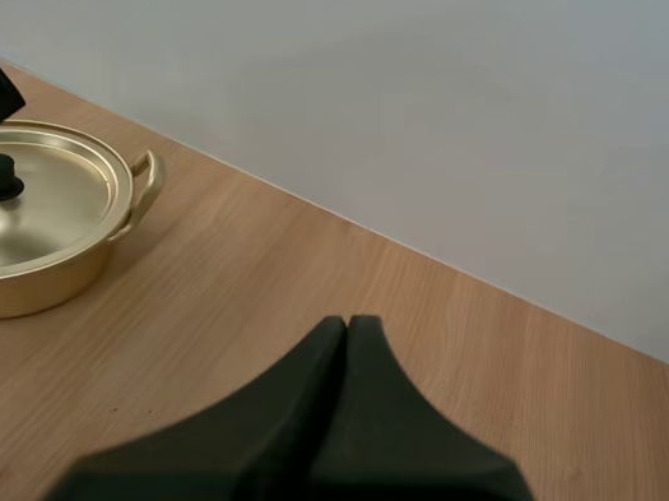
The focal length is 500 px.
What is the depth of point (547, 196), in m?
0.453
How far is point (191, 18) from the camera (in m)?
0.453
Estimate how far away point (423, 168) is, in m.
0.473
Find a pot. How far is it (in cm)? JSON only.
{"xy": [47, 240], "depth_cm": 33.6}
